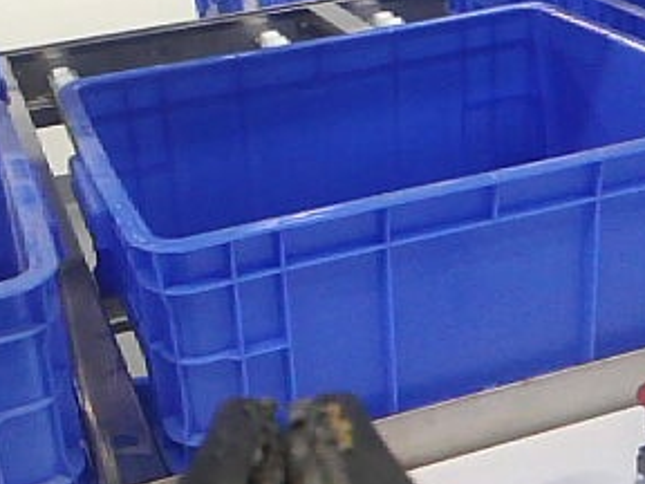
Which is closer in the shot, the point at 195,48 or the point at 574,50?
the point at 574,50

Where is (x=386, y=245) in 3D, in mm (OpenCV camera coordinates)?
(37, 2, 633)

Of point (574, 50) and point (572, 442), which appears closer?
point (572, 442)

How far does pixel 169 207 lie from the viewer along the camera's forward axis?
0.903 metres

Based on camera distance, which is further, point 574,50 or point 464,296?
point 574,50

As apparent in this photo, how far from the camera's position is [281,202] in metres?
0.938

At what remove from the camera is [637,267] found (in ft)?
2.330

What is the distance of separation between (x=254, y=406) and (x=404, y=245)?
52.0cm

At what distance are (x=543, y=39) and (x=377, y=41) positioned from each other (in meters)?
0.149

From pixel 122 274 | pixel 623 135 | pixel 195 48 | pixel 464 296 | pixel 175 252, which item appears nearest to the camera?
pixel 175 252

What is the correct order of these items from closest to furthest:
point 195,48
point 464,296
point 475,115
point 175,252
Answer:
point 175,252
point 464,296
point 475,115
point 195,48

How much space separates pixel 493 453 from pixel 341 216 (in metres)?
0.194

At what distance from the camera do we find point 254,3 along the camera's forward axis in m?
1.940

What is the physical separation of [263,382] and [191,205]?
29.7cm

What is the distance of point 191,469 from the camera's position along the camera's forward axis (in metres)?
0.105

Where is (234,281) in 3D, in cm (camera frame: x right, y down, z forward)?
(-4.9, 2.2, 60.5)

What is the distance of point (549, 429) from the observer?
0.718m

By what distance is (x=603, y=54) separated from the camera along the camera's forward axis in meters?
0.876

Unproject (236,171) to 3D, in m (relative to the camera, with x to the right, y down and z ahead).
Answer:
(-0.072, -0.059, 0.914)

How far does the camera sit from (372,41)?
0.917 metres

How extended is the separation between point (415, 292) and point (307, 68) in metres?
0.310

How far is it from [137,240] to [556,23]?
0.488 meters

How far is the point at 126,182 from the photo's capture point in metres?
0.882
